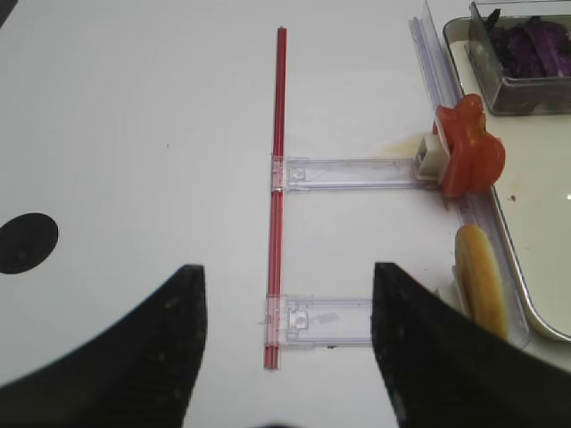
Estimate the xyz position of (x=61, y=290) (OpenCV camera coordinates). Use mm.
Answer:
(-184, 79, 360)

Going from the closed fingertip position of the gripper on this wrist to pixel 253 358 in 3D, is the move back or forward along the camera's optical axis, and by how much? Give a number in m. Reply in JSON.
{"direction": "forward", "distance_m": 0.201}

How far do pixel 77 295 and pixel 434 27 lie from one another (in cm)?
47.8

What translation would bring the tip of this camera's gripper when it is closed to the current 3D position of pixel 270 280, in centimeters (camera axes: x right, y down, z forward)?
(-1.4, 4.3, 23.5)

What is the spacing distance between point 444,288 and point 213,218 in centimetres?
20.1

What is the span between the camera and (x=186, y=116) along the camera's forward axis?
465mm

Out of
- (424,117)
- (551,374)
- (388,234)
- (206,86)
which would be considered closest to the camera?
(551,374)

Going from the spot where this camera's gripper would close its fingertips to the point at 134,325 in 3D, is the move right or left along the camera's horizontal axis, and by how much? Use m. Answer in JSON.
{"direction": "left", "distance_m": 0.030}

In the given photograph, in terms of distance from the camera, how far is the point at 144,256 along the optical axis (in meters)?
0.373

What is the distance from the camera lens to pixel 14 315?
35.0 cm

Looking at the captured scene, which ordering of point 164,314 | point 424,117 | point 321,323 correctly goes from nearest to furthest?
1. point 164,314
2. point 321,323
3. point 424,117

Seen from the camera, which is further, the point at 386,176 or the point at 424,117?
the point at 424,117

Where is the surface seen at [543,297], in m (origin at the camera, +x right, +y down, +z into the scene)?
(0.197, 0.080, 0.338)

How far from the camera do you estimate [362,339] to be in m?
0.327

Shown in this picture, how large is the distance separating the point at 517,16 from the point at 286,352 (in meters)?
0.430

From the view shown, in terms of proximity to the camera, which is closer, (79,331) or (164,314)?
(164,314)

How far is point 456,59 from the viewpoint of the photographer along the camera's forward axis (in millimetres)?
498

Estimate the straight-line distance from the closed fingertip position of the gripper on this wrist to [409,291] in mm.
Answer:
36

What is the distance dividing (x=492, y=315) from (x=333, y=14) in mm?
431

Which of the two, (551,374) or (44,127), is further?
(44,127)

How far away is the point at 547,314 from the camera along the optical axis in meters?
0.331

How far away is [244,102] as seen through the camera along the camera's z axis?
473 mm

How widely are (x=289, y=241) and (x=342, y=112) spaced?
0.160 meters

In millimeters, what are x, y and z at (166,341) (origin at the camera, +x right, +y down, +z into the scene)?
(-23, 29, 85)

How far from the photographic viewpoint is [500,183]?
39.9cm

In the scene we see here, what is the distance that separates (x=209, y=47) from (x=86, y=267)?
0.295 meters

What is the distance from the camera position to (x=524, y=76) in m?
0.431
